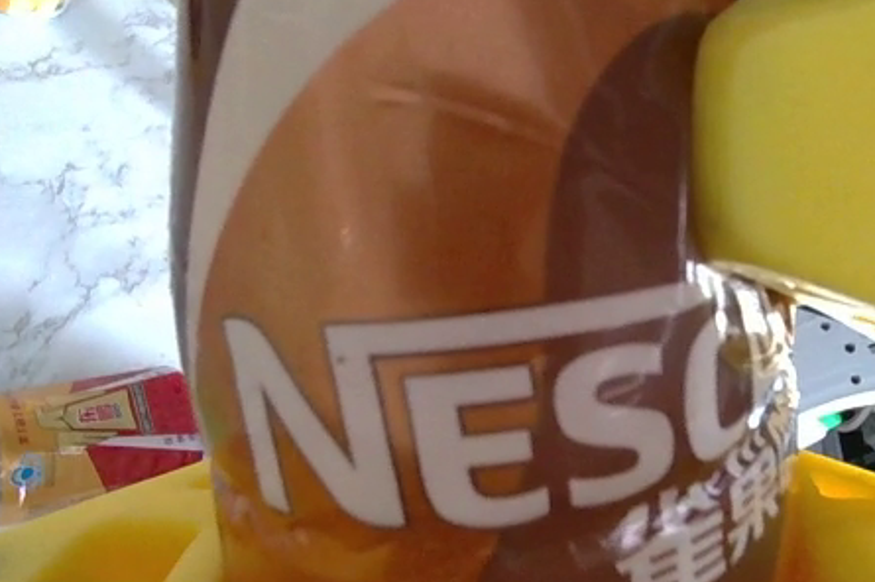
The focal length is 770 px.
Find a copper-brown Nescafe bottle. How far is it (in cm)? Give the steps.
Position in the image: (500, 466)
Edges: (175, 249), (691, 249)
Size in pixels = 691 - 175 = 516 px
True size ≈ 3.4 cm
Distance = focal length * true size / size in pixels = 770 * 3.4 / 516 = 5.1 cm
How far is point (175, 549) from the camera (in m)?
0.069
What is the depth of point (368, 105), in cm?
4.6
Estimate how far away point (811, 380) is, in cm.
43.7
